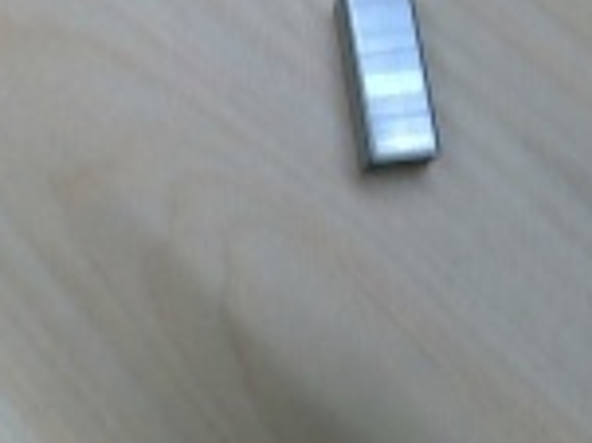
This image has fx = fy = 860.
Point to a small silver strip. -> (386, 72)
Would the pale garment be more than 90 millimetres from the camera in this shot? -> Not in the image
